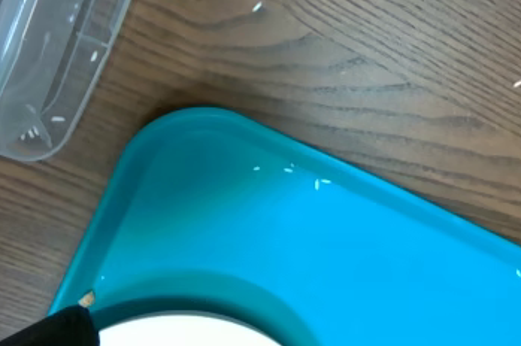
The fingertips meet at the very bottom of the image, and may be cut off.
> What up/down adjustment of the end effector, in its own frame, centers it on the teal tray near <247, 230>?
9.0 centimeters down
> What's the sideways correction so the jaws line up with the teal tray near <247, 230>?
4.9 centimeters left
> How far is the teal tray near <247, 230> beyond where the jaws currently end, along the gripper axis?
16.9 centimeters
